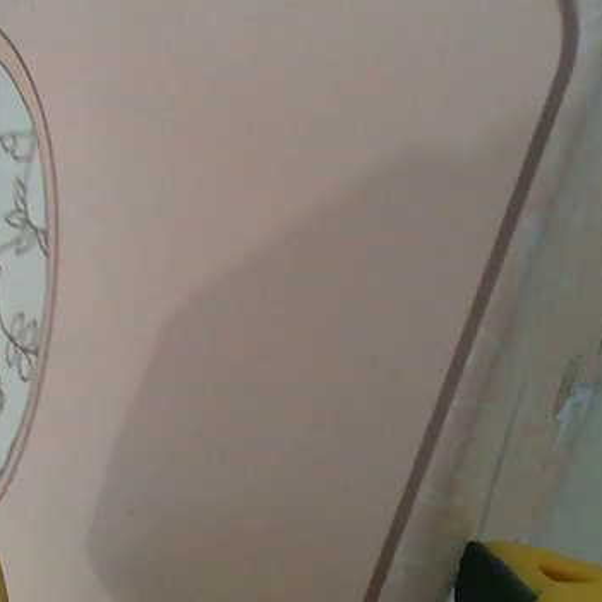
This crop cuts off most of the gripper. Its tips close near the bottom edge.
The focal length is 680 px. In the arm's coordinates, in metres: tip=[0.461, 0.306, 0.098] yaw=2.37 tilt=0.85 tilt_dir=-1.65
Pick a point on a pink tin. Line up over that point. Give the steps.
Pink tin: at (247, 258)
Going straight down, the gripper lands at: (232, 584)
Offset right in the image ≈ 0.008 m
Offset up in the image ≈ 0.044 m
Image right, in the arm's axes = (cos(yaw), sin(yaw)) = (cos(2.37), sin(2.37)) = (-0.717, 0.697)
Image up, in the arm's axes = (-sin(yaw), cos(yaw)) = (-0.697, -0.717)
Move = offset right * image right + offset up * image up = 0.008 * (-0.717, 0.697) + 0.044 * (-0.697, -0.717) = (-0.036, -0.026) m
Goal = tip + move = (0.461, 0.306) + (-0.036, -0.026) = (0.425, 0.280) m
Length of the move = sqrt((-0.036)^2 + (-0.026)^2) = 0.044 m
Already lined up (within 0.02 m)? 0.044 >= 0.02, so no
